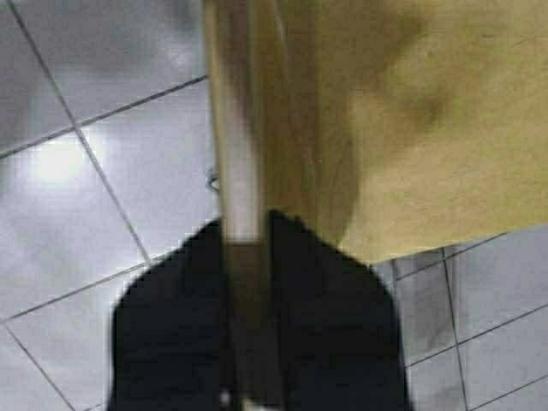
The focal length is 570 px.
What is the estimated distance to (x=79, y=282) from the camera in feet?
3.090

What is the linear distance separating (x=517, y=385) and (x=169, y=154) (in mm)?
1018

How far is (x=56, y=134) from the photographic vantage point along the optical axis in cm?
81.5

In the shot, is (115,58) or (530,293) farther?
(530,293)

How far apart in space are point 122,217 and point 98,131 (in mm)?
146

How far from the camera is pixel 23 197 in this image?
2.787ft

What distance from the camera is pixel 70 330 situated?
0.987 metres

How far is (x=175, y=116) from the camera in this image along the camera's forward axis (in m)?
0.842

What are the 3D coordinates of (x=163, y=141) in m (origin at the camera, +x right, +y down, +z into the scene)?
(-0.164, -0.119, 0.857)

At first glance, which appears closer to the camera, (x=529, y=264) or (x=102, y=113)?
(x=102, y=113)

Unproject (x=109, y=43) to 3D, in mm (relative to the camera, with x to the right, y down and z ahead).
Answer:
(-221, -241, 770)

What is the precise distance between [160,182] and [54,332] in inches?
13.29

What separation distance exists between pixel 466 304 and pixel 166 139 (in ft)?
2.354

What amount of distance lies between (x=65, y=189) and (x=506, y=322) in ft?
3.122

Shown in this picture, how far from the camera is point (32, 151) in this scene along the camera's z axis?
0.819 m

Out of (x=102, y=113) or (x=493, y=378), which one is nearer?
(x=102, y=113)

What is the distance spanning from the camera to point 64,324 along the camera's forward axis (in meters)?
0.981

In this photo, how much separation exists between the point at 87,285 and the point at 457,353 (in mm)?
799

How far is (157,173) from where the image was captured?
87.9cm

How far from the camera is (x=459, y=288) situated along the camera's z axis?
1.158 metres

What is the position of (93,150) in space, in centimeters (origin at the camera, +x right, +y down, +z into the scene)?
(-26.3, -10.4, 83.9)
